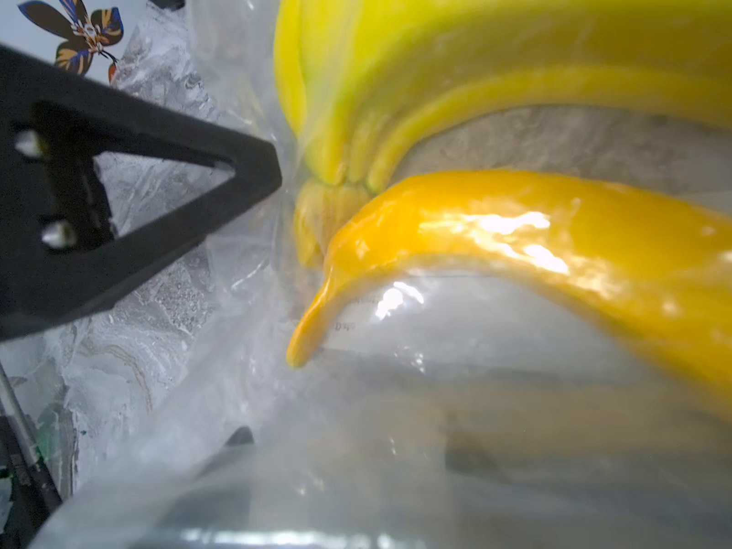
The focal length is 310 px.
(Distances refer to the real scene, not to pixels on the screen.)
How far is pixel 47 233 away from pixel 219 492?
0.074 meters

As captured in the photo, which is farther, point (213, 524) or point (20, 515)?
point (20, 515)

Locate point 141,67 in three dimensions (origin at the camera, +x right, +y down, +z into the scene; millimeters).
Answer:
(-299, -256, 389)

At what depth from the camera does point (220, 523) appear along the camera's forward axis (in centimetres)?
6.7

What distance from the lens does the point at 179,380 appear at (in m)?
0.185

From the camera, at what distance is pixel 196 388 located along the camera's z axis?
176 millimetres

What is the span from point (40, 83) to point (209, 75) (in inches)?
9.54

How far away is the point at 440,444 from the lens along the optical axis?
101 mm

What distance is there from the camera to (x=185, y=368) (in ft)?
0.608

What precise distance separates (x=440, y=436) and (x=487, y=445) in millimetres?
15

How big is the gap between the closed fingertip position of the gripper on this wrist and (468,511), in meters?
0.035

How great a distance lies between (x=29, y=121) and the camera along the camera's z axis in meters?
0.076

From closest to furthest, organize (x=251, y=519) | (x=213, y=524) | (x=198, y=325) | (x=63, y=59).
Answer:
(x=213, y=524) → (x=251, y=519) → (x=198, y=325) → (x=63, y=59)

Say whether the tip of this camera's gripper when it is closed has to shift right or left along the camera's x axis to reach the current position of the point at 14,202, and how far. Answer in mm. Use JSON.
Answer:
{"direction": "left", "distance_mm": 83}

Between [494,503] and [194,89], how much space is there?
36.6 cm

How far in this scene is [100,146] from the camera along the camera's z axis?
0.314 ft

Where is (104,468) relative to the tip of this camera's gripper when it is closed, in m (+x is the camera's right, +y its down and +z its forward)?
(-0.168, 0.070, 0.100)

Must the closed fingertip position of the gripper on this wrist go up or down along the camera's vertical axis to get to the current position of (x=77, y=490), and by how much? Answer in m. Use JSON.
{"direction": "down", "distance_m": 0.090}

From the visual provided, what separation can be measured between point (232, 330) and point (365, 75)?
14.5 cm

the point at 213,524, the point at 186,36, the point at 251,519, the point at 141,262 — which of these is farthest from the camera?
the point at 186,36

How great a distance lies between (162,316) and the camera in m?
0.212

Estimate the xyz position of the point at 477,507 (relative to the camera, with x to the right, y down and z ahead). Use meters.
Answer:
(0.025, 0.049, 0.072)

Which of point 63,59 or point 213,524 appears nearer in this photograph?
point 213,524

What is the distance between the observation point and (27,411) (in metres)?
0.277

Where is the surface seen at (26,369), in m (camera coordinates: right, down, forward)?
(-0.352, 0.093, 0.303)

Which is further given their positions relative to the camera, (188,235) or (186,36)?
(186,36)

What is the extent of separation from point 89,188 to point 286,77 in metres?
0.076
